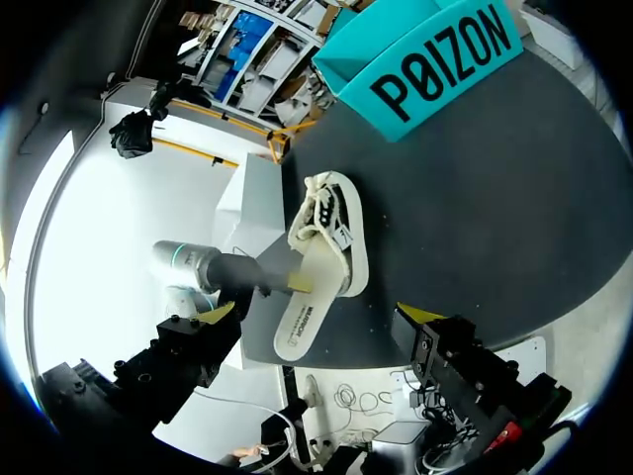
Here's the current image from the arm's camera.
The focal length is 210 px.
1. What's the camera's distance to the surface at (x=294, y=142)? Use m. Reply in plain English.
The camera is separated from the surface at (x=294, y=142) by 2.26 meters.
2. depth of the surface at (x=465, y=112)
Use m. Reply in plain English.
The surface at (x=465, y=112) appears at a camera distance of 0.24 meters.
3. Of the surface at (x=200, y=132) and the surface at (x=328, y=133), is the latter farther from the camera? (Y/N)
N
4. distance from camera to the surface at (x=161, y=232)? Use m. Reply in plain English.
In camera coordinates, the surface at (x=161, y=232) has a depth of 1.36 meters.
